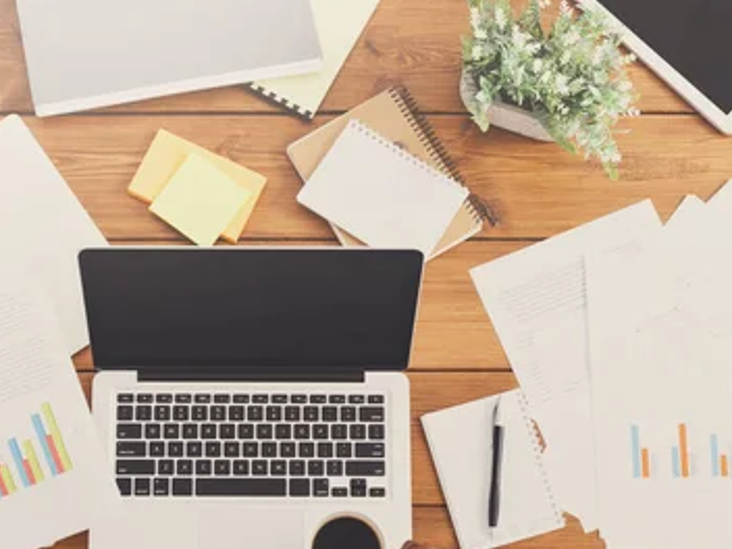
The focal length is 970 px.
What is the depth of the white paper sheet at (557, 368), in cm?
112.3
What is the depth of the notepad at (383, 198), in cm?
113.9
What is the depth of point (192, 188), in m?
1.151
